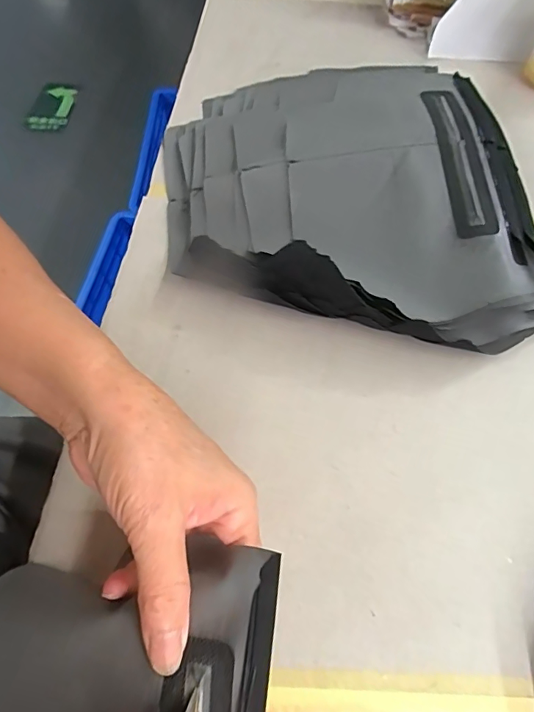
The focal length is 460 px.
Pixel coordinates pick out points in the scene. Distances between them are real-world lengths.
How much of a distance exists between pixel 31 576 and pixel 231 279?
8.72 inches

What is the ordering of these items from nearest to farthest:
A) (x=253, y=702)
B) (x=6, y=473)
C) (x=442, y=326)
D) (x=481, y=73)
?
(x=253, y=702) → (x=442, y=326) → (x=6, y=473) → (x=481, y=73)

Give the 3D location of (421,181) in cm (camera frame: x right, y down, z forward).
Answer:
(11.8, -13.2, 34.8)

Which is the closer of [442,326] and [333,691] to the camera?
[333,691]

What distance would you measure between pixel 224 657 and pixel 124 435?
4.10 inches

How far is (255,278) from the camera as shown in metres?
0.339

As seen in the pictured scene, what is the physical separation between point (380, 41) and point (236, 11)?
19.7 cm

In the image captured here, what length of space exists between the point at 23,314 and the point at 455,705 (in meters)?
0.293

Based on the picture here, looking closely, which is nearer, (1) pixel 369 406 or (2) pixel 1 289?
(2) pixel 1 289

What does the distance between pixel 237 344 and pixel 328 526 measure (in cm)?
14.1

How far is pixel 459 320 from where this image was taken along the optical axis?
0.307 meters

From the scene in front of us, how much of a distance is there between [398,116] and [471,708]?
41.7 cm

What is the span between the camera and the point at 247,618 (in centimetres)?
20.0

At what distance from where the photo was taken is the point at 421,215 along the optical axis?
339 millimetres

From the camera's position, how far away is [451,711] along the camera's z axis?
22.4cm

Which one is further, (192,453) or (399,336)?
(399,336)

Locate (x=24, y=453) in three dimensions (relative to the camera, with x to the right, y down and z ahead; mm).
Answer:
(-216, 89, 435)

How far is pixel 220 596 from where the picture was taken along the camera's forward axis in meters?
0.207

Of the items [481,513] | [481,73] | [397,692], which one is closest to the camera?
[397,692]

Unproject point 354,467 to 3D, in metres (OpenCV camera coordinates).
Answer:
(0.057, 0.073, 0.294)

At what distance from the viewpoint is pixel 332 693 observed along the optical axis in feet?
0.754

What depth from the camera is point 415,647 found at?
0.238m

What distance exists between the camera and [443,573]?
0.258m
